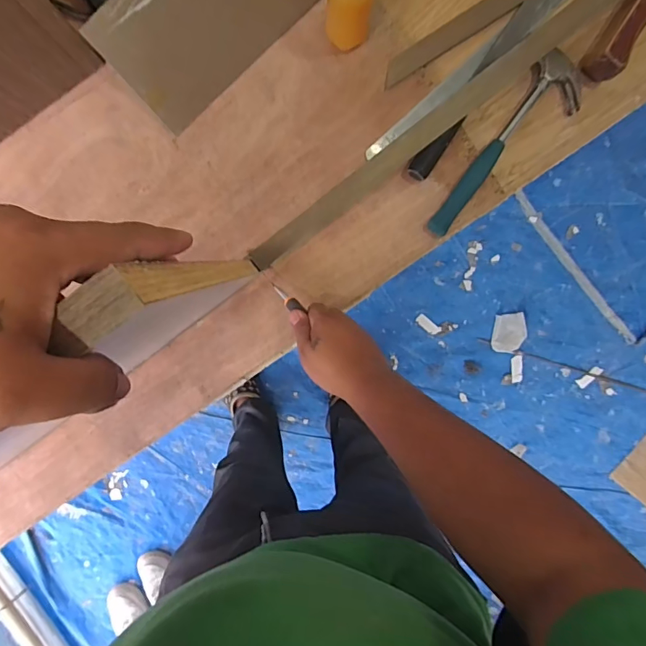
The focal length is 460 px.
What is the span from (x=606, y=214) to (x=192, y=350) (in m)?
1.12

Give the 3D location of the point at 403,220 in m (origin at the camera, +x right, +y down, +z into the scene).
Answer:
(0.099, -0.126, 0.572)

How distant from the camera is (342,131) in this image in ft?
1.83

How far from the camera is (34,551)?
1.27m

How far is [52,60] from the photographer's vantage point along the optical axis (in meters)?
0.50

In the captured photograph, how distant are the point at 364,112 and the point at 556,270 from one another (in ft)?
2.81

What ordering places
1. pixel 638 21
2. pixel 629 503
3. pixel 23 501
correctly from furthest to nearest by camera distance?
pixel 629 503 → pixel 23 501 → pixel 638 21

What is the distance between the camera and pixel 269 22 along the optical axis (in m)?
0.53

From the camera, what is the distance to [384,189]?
22.35 inches

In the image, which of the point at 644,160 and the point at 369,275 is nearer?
the point at 369,275

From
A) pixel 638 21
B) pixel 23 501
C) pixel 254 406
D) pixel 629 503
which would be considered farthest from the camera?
pixel 629 503

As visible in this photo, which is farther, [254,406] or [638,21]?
[254,406]

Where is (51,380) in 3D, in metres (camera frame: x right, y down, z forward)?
(-0.097, 0.020, 0.163)

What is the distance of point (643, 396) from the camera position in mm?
1230

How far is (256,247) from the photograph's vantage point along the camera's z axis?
57.4cm

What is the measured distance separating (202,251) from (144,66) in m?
0.22

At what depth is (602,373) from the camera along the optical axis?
4.036 feet

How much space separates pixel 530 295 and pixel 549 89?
29.16 inches

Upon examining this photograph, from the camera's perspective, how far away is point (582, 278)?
1.21m

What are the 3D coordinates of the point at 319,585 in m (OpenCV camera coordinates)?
(-0.002, 0.168, 0.299)

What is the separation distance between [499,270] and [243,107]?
0.86 metres

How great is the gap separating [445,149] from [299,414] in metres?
0.85

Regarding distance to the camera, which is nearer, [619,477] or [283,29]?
[283,29]
